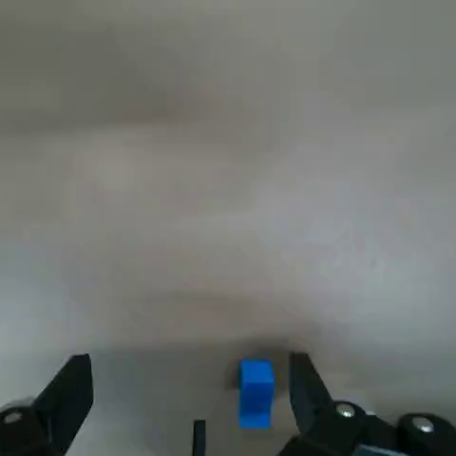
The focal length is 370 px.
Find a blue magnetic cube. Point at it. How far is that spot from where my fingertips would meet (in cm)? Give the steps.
Where the fingertips would meet: pixel (193, 358), depth ≈ 15.6 cm
Blue magnetic cube: pixel (256, 372), depth ≈ 22.6 cm
Forward = object depth − fingertip depth = 22.6 − 15.6 = 7.0 cm
Right of the fingertips ≈ 3.4 cm
Down from the fingertips ≈ 3.4 cm
Distance = √(forward² + right² + down²) = √(7.0² + 3.4² + 3.4²) = 8.5 cm
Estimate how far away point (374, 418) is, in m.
0.10
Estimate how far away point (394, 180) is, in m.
0.20
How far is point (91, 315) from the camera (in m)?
0.23
